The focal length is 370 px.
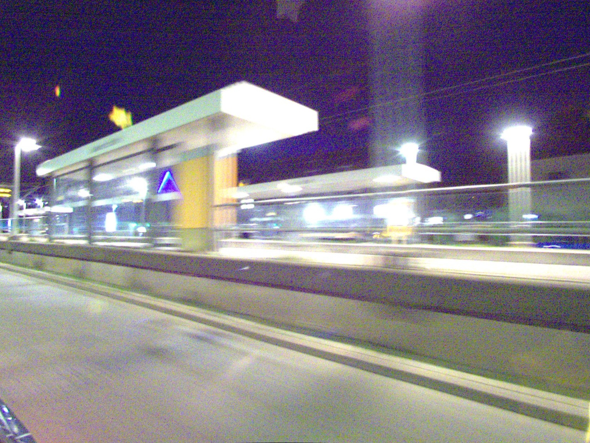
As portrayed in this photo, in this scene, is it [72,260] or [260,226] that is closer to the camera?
[260,226]

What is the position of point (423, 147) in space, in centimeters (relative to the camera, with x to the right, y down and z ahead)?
(1467, -830, 4266)

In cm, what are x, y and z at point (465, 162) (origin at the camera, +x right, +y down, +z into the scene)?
(2249, -747, 4909)

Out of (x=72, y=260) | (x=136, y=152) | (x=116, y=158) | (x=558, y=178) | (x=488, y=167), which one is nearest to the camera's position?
(x=558, y=178)

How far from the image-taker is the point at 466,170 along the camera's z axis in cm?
4837

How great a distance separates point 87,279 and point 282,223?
21.9 ft

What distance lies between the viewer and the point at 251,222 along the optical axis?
20.1 feet

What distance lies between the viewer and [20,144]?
599 inches

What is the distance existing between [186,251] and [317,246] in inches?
371

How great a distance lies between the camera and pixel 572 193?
22.9 m

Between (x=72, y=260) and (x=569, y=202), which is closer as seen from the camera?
(x=72, y=260)

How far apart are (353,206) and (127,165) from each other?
3072 cm

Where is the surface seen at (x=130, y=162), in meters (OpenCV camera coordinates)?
(-5.09, -1.77, 11.20)

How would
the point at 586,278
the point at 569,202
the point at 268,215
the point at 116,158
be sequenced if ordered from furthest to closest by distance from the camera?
the point at 569,202, the point at 116,158, the point at 268,215, the point at 586,278

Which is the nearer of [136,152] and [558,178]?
[558,178]

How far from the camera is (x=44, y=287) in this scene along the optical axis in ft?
29.1

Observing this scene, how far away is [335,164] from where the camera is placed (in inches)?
1660

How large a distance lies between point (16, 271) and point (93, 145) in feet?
18.8

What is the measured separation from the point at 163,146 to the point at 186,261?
2.78 m

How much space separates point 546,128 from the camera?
26215mm

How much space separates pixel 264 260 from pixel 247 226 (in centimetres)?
84

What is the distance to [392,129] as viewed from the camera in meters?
4.42

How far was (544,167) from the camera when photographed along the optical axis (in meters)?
23.9
